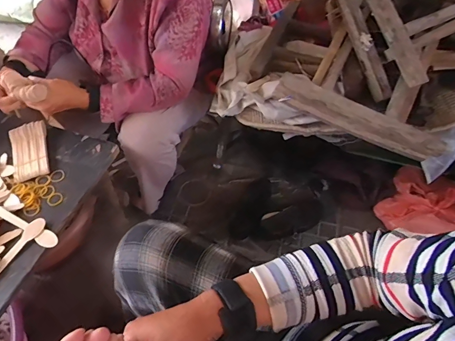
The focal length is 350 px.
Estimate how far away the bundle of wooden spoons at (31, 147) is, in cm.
76.9
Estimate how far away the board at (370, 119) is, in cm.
64.8
